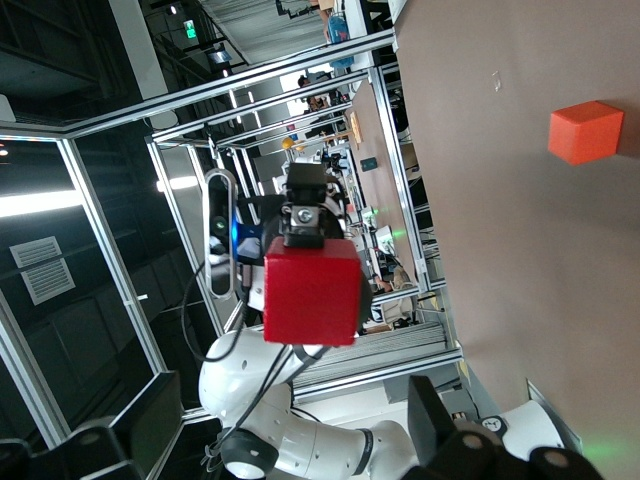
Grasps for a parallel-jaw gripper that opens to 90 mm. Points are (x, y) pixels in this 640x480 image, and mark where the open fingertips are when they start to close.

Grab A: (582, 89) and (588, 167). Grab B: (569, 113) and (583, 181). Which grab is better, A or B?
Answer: A

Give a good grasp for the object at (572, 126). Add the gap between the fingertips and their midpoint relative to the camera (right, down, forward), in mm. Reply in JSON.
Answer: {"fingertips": [[583, 96], [590, 163]], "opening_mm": 75, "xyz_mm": [298, -125, 431]}

